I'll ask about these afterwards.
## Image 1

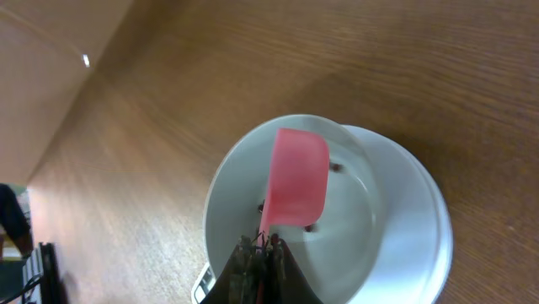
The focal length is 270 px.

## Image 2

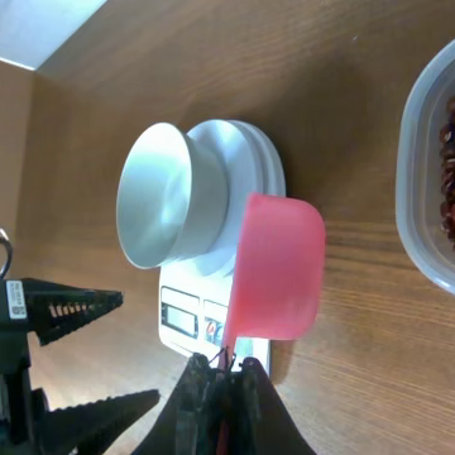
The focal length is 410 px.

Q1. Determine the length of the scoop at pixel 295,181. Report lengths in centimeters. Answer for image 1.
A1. 3.9 centimetres.

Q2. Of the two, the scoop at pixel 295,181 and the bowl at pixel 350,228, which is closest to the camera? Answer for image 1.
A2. The scoop is nearer the lens.

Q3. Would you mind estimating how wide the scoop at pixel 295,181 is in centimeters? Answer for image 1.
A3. It's about 2.4 centimetres across.

